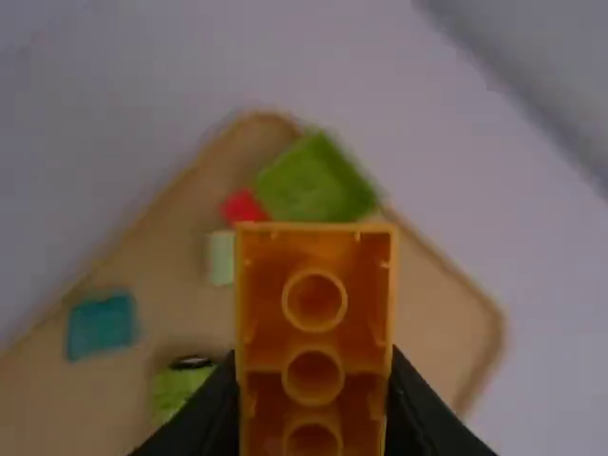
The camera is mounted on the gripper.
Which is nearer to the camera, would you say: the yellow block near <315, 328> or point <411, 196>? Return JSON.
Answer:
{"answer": "yellow block near <315, 328>"}
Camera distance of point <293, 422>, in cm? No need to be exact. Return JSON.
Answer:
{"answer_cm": 7}
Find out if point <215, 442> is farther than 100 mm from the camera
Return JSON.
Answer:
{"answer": false}
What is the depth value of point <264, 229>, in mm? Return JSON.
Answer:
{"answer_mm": 72}
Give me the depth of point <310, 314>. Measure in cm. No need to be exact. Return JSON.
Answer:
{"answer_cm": 7}
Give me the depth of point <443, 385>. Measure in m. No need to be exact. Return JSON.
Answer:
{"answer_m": 0.27}
